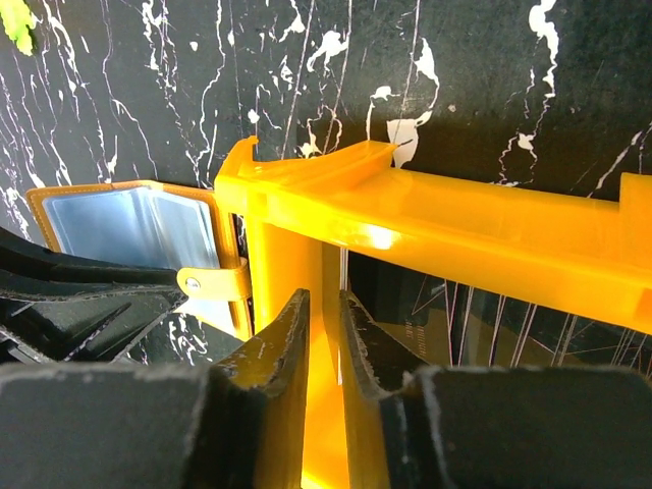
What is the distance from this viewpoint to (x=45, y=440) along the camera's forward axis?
1.21 inches

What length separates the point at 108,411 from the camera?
3.2 cm

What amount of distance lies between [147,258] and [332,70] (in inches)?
7.61

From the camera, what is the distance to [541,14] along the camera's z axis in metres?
0.121

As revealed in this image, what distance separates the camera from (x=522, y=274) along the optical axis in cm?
8.8

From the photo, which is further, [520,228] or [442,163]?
[442,163]

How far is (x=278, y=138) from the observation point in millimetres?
194

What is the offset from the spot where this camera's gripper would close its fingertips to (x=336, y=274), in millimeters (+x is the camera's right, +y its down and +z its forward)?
(5, -8, 25)

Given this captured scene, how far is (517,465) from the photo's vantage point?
3.0cm

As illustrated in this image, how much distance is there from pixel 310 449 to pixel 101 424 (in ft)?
0.495

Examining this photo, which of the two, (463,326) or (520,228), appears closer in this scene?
(520,228)

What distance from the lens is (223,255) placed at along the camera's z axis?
24.1 centimetres

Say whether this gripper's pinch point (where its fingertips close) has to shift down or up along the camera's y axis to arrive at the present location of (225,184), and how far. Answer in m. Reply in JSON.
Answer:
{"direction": "up", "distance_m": 0.039}

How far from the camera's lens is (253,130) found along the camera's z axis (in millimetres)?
201

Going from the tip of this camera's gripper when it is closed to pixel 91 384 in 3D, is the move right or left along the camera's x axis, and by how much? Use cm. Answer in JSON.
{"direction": "left", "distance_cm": 1.9}

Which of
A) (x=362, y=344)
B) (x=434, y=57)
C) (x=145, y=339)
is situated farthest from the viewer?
(x=145, y=339)

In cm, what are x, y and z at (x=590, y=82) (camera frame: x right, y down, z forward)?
(7.9, -5.1, 12.0)

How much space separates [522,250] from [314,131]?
0.391 feet

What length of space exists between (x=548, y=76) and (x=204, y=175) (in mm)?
181

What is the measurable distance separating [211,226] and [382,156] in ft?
0.389

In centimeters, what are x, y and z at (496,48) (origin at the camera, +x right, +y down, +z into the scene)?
(5.5, -6.6, 13.0)

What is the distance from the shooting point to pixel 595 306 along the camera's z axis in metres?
0.082

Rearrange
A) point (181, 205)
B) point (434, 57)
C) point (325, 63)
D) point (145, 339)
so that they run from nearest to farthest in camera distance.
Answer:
point (434, 57) < point (325, 63) < point (181, 205) < point (145, 339)

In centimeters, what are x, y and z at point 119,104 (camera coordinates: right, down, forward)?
(-13.5, -9.3, 25.4)

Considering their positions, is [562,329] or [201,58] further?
[201,58]

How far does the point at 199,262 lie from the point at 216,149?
0.239 ft

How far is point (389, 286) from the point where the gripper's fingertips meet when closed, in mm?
47
